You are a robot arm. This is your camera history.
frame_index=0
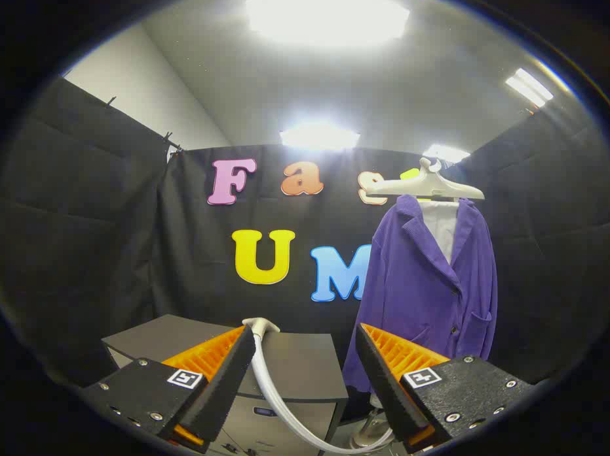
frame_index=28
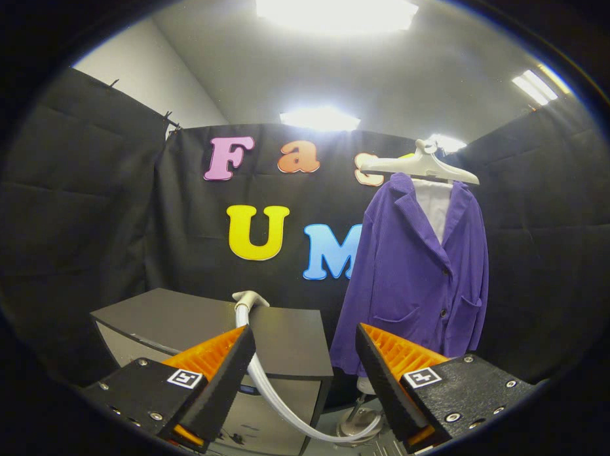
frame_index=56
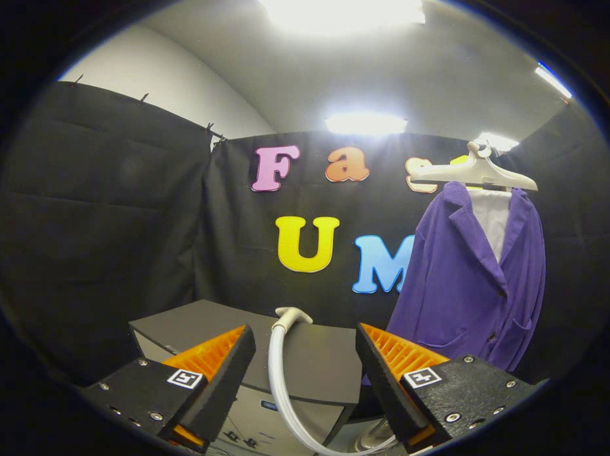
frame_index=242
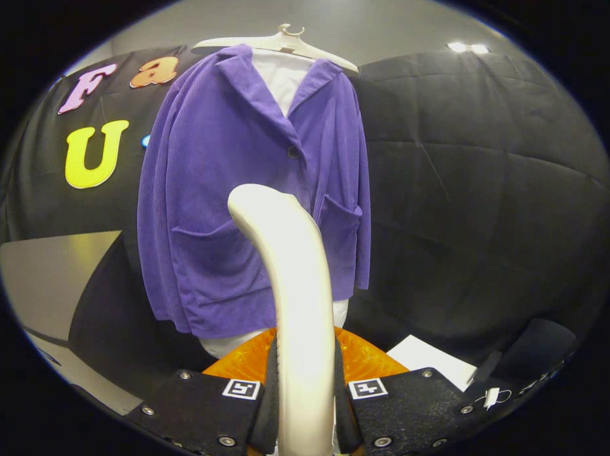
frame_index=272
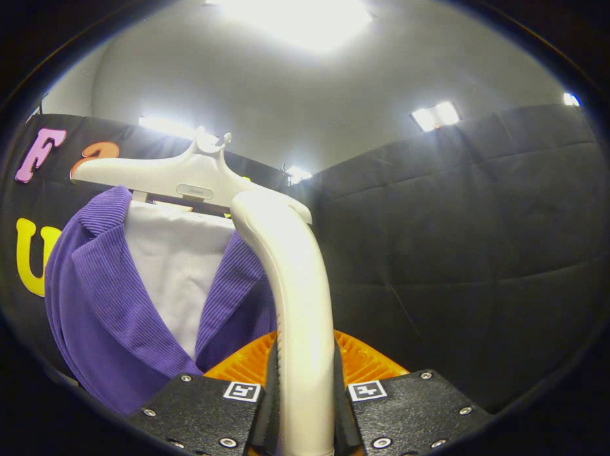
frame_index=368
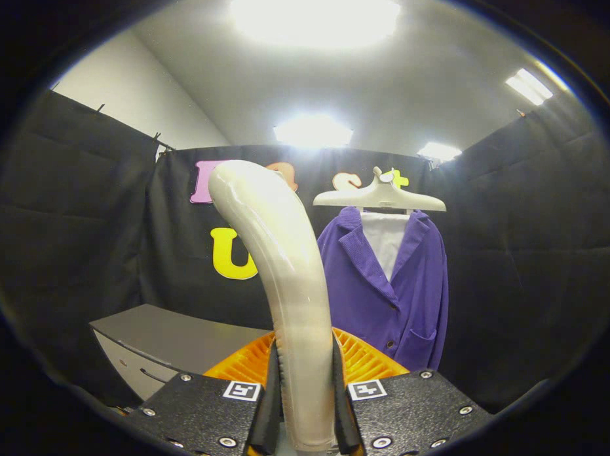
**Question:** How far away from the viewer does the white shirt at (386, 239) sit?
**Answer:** About 18.3 inches

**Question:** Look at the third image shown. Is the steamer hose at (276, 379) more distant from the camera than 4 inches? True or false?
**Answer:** True

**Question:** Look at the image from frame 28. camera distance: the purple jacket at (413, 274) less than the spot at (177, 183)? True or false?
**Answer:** True

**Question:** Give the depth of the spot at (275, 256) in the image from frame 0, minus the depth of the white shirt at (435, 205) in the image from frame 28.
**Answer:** 21.4 inches

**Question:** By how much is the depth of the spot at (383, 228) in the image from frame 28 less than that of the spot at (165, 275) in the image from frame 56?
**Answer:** 15.9 inches

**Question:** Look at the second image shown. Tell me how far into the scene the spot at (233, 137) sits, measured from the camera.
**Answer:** About 43.1 inches

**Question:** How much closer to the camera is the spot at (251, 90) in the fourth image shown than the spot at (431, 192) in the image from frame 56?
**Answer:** 26.4 inches

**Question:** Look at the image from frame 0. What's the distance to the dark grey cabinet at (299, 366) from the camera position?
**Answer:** About 13.4 inches

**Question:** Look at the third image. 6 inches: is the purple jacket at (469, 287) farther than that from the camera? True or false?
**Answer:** True

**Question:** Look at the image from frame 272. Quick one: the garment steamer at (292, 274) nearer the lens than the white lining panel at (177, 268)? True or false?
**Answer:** True

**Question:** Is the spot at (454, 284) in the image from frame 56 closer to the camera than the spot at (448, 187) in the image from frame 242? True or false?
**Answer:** True

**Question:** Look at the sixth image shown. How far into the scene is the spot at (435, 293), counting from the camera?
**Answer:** About 15.8 inches

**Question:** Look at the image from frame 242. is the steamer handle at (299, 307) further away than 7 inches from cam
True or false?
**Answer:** False

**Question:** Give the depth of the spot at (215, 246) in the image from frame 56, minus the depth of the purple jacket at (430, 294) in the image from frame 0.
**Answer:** 24.5 inches

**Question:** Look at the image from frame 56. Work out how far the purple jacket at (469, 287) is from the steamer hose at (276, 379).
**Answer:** About 15.9 inches

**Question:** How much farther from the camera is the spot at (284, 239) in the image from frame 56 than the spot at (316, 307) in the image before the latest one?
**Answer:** 36.7 inches

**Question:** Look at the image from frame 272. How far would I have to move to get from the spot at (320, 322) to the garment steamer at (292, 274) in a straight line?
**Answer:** About 1.3 inches

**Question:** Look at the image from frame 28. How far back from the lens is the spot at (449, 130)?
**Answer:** About 91.3 inches

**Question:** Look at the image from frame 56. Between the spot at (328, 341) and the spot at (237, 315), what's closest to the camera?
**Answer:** The spot at (328, 341)

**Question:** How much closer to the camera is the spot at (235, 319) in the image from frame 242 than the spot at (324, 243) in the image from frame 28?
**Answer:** 28.3 inches

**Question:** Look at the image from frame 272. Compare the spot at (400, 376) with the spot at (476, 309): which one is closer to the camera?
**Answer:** The spot at (400, 376)

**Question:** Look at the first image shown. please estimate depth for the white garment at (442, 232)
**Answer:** About 18.5 inches

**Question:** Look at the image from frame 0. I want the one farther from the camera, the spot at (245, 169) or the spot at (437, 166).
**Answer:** The spot at (245, 169)

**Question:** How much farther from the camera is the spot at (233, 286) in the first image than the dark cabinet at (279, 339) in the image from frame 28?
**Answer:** 23.8 inches

